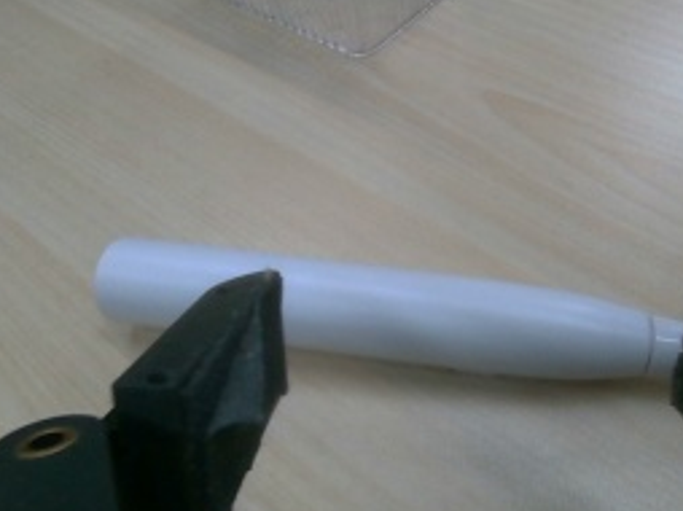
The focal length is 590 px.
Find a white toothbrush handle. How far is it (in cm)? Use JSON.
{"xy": [428, 318], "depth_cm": 15.4}
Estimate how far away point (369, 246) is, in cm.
19.0
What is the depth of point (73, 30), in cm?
26.5
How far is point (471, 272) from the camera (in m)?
0.18
